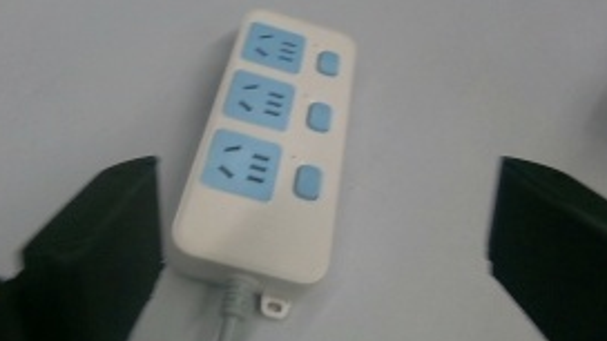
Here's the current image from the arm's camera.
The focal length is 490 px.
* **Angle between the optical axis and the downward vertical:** 35 deg
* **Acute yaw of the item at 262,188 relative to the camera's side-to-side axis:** 81 deg
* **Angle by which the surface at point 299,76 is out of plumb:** 88 deg
